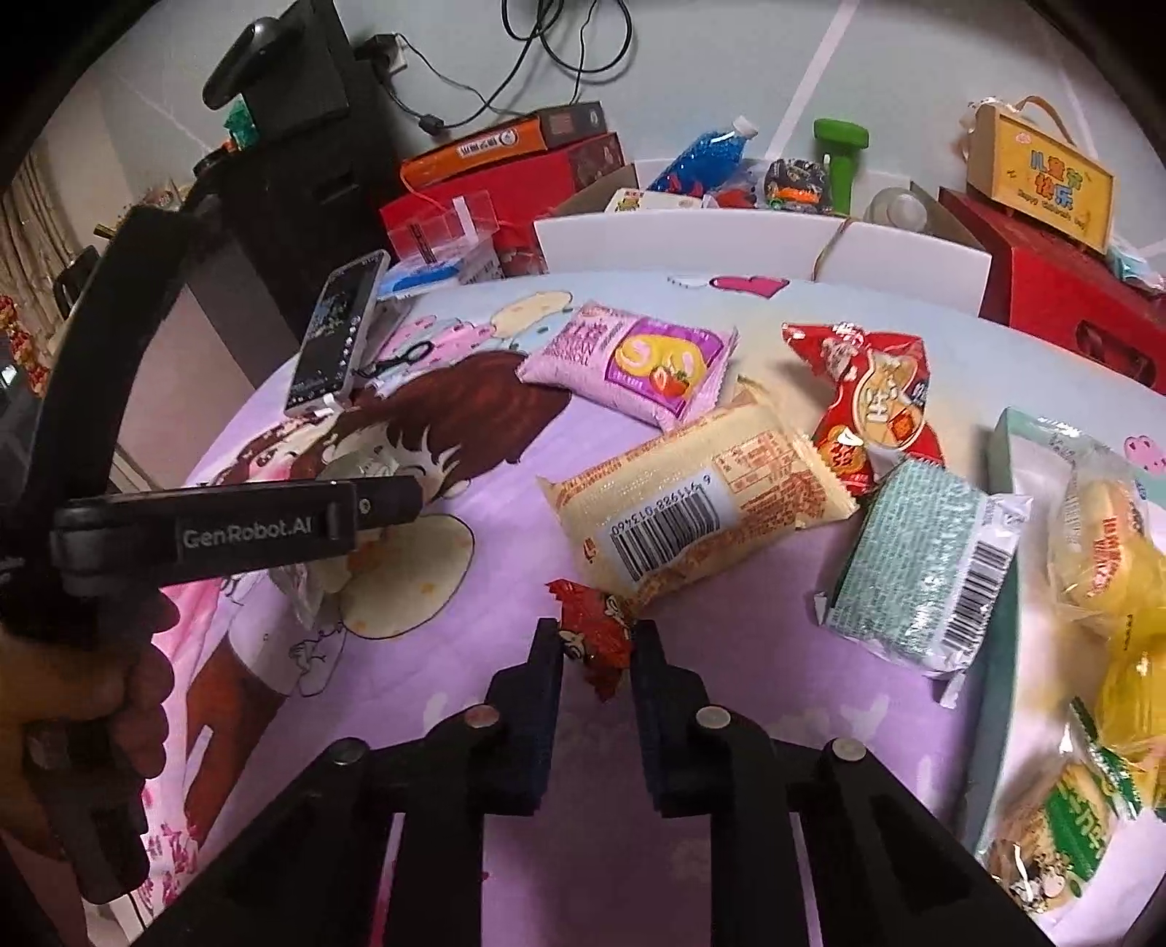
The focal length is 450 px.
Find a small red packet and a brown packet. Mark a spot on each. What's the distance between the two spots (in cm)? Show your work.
Small red packet: at (592, 626), depth ≈ 11.6 cm
Brown packet: at (665, 514), depth ≈ 12.9 cm
Difference across the image ≈ 3.6 cm
Depth difference = 12.9 − 11.6 = 1.3 cm
Distance = √(difference across the image² + depth difference²) = √(3.6² + 1.3²) = 3.8 cm
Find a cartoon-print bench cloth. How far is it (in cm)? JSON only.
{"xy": [597, 869], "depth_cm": 10.1}
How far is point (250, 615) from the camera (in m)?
0.19
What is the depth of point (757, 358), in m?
0.22
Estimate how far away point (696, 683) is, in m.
0.09
